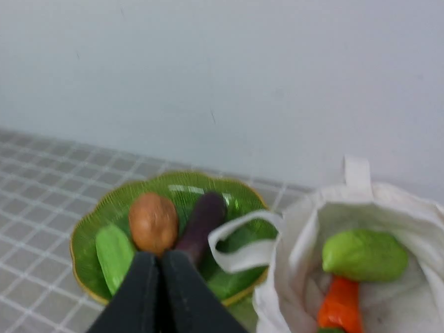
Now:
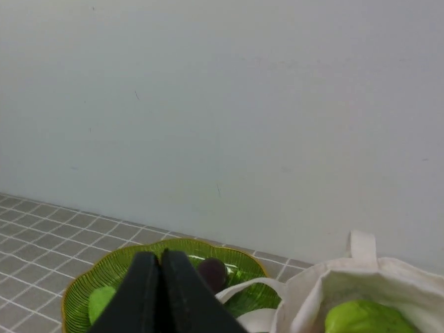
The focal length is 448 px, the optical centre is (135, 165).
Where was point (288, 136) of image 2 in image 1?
[286, 62]
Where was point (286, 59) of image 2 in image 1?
out of view
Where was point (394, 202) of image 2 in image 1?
[391, 125]
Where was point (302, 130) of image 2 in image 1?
[300, 56]
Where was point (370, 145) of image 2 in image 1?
[370, 69]
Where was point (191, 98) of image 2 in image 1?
[183, 27]
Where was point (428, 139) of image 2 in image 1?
[430, 62]
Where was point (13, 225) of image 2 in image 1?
[12, 162]
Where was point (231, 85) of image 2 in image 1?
[226, 11]
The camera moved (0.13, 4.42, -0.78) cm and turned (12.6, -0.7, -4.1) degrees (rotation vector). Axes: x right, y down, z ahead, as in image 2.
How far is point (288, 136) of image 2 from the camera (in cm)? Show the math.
Match in image 1: (286, 62)
Lens distortion: small
Corrected for the turn = (286, 62) rotated by (-12.6, 0.7, 4.1) degrees = (292, 173)
Shift in y = 173 − 136 = 37 px
Pixels from centre = 173 − 165 = 8 px
Depth = (focal length × move down − pixels from centre × move ahead) ÷ shift = (448 × 4.42 − 8 × (-0.78)) ÷ 37 = (1980.16 − (-6.24)) ÷ 37 = 1986.4 ÷ 37 = 53.7 cm
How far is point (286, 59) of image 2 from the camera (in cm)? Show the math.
Match in image 1: out of view, so can't triangulate
Depth by eye ≈ 49.9 cm
